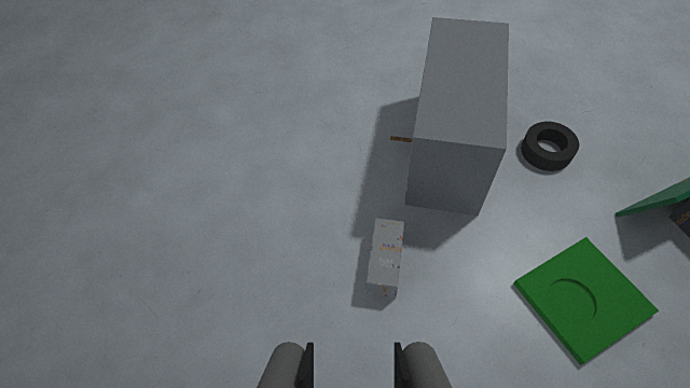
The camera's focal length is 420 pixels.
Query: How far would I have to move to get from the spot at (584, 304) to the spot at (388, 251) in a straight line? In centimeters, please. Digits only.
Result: 18
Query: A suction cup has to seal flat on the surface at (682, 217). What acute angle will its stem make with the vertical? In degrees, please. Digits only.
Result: 90
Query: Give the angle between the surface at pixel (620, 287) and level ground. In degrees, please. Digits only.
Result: 0
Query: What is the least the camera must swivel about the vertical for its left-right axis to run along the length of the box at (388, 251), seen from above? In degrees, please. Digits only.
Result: 81
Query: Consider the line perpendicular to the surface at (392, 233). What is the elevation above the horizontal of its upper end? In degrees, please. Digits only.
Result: 90
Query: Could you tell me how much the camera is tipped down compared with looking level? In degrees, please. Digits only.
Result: 58
